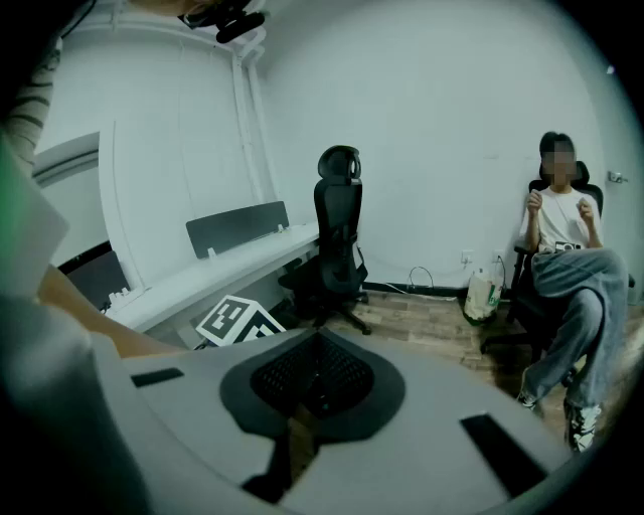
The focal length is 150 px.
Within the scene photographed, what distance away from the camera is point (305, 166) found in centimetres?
121.1

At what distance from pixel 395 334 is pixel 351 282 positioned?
506 millimetres

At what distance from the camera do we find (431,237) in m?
0.991

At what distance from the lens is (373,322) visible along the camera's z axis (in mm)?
1067

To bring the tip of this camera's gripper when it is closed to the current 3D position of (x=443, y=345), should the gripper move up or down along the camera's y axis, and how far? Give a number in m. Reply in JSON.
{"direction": "down", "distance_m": 0.494}

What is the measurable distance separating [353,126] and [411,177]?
1.889 ft

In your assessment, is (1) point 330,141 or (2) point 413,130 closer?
(2) point 413,130

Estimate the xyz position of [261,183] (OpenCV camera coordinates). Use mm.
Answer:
(-492, -617, 1179)

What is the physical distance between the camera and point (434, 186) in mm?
854

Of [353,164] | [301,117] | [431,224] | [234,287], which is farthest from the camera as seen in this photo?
[301,117]

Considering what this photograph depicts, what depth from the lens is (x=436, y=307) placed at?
1.004 m

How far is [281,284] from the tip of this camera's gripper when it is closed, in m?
1.041

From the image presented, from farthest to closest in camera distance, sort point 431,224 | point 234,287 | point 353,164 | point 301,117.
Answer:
point 301,117 > point 431,224 > point 353,164 > point 234,287

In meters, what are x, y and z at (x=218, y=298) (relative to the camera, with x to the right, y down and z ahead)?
(-0.314, 0.132, 0.421)

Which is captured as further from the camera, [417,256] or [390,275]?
[390,275]

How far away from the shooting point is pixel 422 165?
2.761ft

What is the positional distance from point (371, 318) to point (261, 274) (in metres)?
0.946

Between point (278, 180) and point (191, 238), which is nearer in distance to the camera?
point (191, 238)

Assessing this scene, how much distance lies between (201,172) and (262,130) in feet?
2.344

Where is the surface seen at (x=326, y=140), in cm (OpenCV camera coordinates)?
(5.9, -93.4, 105.6)

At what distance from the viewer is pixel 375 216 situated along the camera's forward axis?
115.0 centimetres

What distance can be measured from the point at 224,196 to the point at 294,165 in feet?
2.153

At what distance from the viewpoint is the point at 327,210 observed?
0.669 meters

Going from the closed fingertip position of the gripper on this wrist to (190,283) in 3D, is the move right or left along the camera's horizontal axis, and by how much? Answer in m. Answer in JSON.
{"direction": "left", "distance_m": 0.455}

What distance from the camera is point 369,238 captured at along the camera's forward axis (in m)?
1.247

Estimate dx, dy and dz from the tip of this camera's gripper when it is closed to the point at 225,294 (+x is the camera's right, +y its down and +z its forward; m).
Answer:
(-0.293, 0.069, 0.334)

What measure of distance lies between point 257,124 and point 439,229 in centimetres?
181.2
